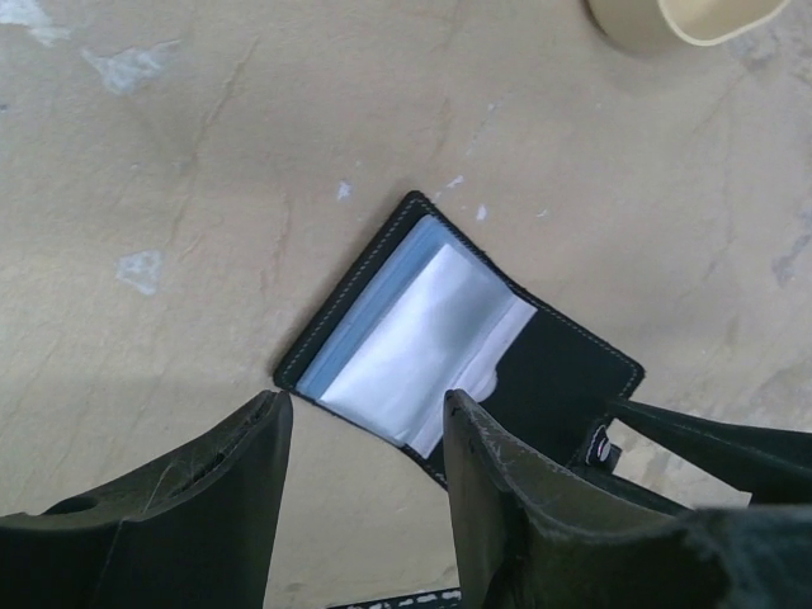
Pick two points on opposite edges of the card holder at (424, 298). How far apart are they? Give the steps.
Real span ~ 10.3 cm
Opposite edges: (399, 447), (523, 288)
Span in pixels = sqrt((523 - 399)**2 + (447 - 288)**2) = 202 px
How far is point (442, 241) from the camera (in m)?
0.239
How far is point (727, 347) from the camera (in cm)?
38.8
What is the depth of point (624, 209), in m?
0.300
